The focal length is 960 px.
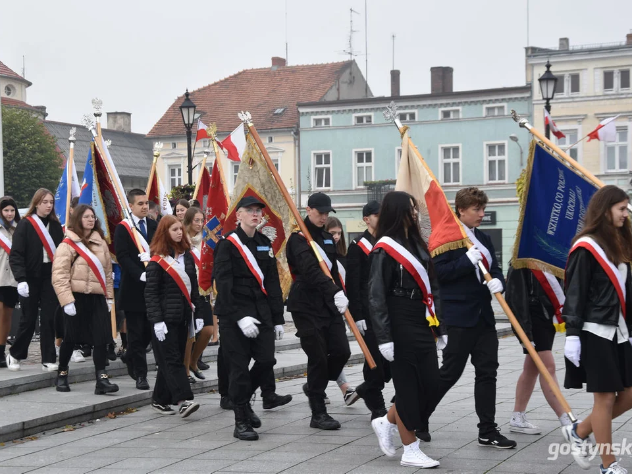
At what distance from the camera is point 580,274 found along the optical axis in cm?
603

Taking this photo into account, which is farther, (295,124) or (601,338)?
(295,124)

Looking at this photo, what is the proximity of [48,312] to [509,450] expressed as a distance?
5634 millimetres

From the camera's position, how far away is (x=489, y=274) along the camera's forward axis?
7030mm

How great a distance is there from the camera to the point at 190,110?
2112cm

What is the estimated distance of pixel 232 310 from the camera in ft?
25.9

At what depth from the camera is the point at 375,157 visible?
44.9 m

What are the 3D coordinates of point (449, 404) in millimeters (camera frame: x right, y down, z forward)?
(1308, 1644, 9393)

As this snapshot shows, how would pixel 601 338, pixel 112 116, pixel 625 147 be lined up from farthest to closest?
pixel 112 116
pixel 625 147
pixel 601 338

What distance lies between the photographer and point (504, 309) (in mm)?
6919

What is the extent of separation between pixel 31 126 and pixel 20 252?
128 feet

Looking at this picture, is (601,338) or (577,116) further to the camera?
(577,116)

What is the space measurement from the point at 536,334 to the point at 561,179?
4.04 feet

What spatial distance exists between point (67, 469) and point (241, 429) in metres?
1.48

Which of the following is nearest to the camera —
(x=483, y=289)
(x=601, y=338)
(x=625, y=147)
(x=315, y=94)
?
(x=601, y=338)

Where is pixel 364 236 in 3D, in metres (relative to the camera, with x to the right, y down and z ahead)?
(0.44, 0.00, 8.80)

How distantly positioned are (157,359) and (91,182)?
3583mm

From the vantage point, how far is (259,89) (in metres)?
53.4

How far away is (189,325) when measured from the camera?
9060mm

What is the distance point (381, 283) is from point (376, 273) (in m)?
0.09

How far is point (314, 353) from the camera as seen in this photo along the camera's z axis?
26.9 ft

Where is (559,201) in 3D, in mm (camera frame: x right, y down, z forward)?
(1918, -283, 7539)

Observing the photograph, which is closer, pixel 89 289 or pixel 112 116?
pixel 89 289
